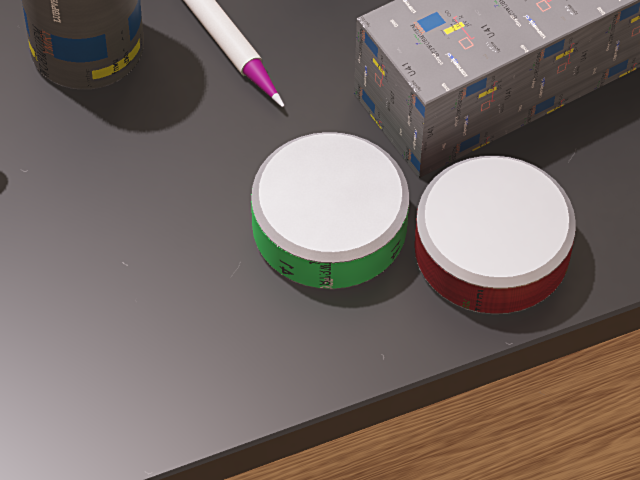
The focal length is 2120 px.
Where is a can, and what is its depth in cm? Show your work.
Pixel: (494, 234)
Edges: (416, 228), (573, 242)
Span in the image = sqrt((573 - 416)^2 + (242 - 228)^2) = 158 px
Actual span ≈ 8.3 cm
Distance = focal length * actual span / span in the image = 2120 * 8.3 / 158 = 111.4 cm
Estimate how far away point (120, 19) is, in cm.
117.9
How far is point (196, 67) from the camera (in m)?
1.230
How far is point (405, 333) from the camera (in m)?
1.134
